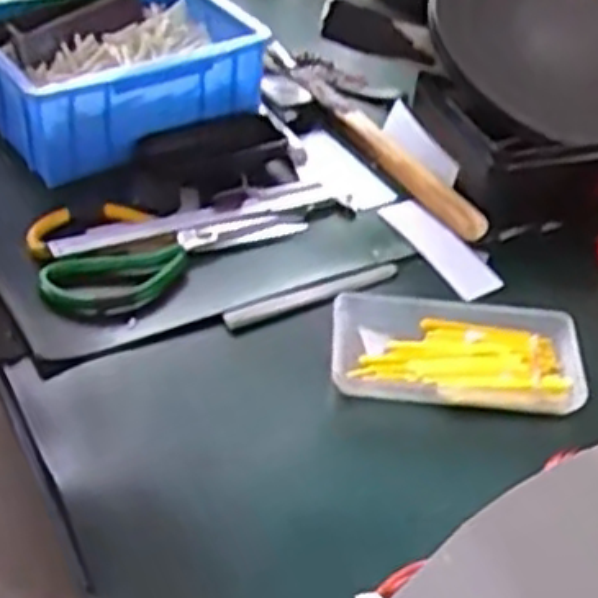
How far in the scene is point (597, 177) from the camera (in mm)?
744

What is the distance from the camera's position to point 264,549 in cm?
52.1

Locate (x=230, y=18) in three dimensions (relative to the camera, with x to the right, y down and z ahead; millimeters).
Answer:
(-58, -235, 834)

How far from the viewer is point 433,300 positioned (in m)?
0.66

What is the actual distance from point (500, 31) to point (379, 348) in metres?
0.31

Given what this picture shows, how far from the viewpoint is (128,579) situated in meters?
0.50

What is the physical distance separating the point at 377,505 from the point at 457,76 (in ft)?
1.20

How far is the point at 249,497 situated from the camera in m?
0.54

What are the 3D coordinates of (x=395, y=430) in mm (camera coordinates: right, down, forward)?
(57, 77, 581)

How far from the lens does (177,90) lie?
739 mm

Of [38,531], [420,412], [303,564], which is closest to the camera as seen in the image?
[303,564]

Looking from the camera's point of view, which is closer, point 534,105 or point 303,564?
point 303,564

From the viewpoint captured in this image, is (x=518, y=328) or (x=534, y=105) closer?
(x=518, y=328)

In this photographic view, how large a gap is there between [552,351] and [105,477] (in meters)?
0.29

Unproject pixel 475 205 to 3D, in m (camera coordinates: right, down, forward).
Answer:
(0.129, -0.068, 0.726)

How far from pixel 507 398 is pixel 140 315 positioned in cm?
23.7

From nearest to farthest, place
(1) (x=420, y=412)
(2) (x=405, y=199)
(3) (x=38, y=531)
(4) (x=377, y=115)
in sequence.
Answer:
(1) (x=420, y=412) → (2) (x=405, y=199) → (4) (x=377, y=115) → (3) (x=38, y=531)

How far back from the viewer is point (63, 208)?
2.279 ft

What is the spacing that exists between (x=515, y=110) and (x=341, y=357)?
0.28m

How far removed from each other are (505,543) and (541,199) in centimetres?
47.8

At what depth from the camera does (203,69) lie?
2.425ft

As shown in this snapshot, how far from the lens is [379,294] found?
656 millimetres
